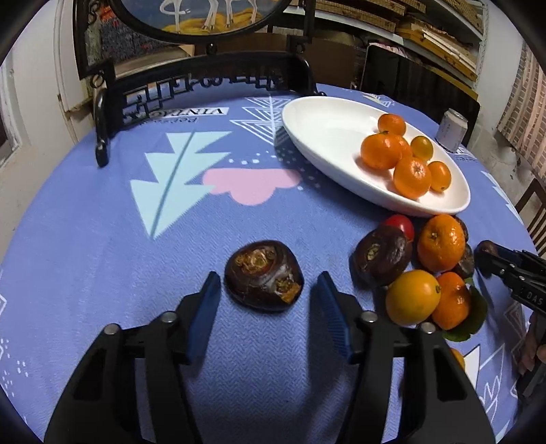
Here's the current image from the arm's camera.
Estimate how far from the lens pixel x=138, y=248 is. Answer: Around 13.1 cm.
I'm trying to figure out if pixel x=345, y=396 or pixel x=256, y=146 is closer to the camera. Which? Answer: Pixel x=345, y=396.
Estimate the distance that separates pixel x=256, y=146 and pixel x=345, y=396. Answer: Around 23.8 cm.
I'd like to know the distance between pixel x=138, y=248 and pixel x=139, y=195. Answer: Around 5.8 cm.
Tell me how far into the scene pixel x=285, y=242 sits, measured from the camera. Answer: Around 14.6 cm.
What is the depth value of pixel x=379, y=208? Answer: Around 17.6 cm.
